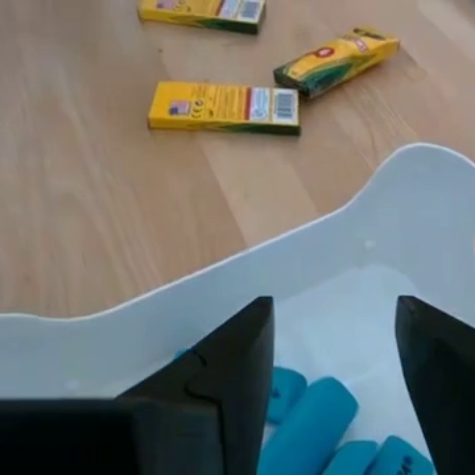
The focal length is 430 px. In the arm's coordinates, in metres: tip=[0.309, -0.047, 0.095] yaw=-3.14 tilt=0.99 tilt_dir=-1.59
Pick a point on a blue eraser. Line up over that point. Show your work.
Blue eraser: pixel (301, 443)
Spot straight below the gripper: (312, 399)
Error right in the picture ≈ -0.005 m
Error up in the picture ≈ -0.016 m
Picture right, in the arm's axes = (cos(yaw), sin(yaw)) = (cos(-3.14), sin(-3.14)) = (-1.000, -0.002)
Picture up, in the arm's axes = (-sin(yaw), cos(yaw)) = (0.002, -1.000)
Move = error right × picture right + error up × picture up = -0.005 × (-1.000, -0.002) + (-0.016) × (0.002, -1.000) = (0.005, 0.016) m
New position = tip + move = (0.309, -0.047) + (0.005, 0.016) = (0.314, -0.031) m
Length of the move = √(0.005² + 0.016²) = 0.017 m
Lined up before the move (within 0.02 m)? 0.017 < 0.02, so yes
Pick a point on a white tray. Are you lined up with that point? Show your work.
White tray: pixel (389, 248)
Spot straight below the gripper: (312, 399)
Error right in the picture ≈ 0.041 m
Error up in the picture ≈ 0.078 m
Picture right, in the arm's axes = (cos(yaw), sin(yaw)) = (cos(-3.14), sin(-3.14)) = (-1.000, -0.002)
Picture up, in the arm's axes = (-sin(yaw), cos(yaw)) = (0.002, -1.000)
Move = error right × picture right + error up × picture up = 0.041 × (-1.000, -0.002) + 0.078 × (0.002, -1.000) = (-0.041, -0.078) m
New position = tip + move = (0.309, -0.047) + (-0.041, -0.078) = (0.268, -0.125) m
Length of the move = √((-0.041)² + (-0.078)²) = 0.088 m
Lined up (within 0.02 m)? 0.088 ≥ 0.02, so no
